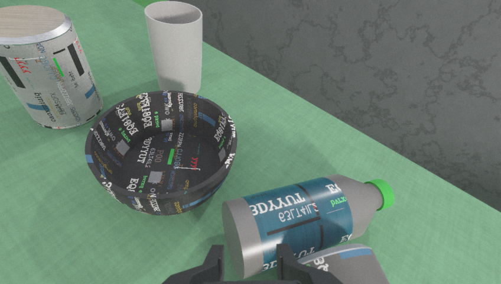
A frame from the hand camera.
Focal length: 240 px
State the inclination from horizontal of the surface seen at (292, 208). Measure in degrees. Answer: 1°.
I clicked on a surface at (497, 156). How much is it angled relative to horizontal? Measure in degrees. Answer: 90°.
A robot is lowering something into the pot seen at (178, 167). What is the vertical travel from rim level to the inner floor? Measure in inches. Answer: 2.1 inches.
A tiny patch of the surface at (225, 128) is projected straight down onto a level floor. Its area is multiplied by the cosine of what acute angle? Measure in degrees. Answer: 86°.
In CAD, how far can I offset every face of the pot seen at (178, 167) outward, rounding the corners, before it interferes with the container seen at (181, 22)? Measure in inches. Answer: 2.2 inches.
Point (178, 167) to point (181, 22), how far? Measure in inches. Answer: 7.9 inches.
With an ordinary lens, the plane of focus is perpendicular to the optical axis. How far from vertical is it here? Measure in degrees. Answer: 48°.
